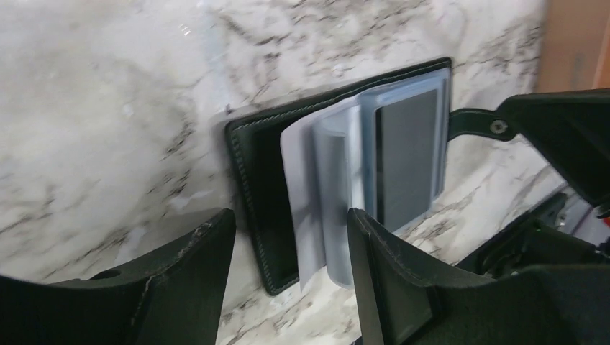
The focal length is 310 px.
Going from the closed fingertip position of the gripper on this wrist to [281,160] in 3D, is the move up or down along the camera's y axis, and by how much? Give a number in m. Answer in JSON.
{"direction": "up", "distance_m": 0.027}

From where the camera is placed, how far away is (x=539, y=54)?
26.9 centimetres

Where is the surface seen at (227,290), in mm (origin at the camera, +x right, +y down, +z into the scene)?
(-43, 61, 168)

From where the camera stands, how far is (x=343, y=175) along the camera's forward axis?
0.159 meters

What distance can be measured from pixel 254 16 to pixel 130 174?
0.082m

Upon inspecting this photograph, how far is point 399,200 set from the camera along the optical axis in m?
0.198

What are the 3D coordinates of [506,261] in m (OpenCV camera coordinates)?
(0.235, 0.101, 0.366)

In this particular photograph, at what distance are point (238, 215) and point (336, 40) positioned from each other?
100mm

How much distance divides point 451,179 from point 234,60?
0.663 feet

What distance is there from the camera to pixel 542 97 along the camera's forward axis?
0.617ft

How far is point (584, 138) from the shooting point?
0.177 m

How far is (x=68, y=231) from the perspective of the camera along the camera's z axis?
4.60 inches

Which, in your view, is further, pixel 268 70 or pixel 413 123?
pixel 413 123

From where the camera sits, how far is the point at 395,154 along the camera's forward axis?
0.599 feet

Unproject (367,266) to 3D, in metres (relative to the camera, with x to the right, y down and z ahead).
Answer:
(0.020, 0.030, 0.105)

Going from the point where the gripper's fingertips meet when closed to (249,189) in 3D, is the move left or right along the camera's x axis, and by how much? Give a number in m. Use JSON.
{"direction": "left", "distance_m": 0.021}

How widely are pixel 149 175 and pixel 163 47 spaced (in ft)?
0.164

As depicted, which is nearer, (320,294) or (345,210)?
(345,210)

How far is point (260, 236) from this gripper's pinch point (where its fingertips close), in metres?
0.025

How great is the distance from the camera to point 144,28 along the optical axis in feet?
0.359

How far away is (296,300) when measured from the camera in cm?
20.0

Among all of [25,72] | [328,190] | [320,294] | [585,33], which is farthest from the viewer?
[585,33]

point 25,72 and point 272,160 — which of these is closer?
point 25,72

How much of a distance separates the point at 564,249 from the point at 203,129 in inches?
15.97

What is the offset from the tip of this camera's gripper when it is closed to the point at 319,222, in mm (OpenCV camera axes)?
(14, 7, 27)

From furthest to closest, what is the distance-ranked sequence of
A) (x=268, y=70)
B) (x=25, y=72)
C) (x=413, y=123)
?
(x=413, y=123) → (x=268, y=70) → (x=25, y=72)

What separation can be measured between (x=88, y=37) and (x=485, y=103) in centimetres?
25.9
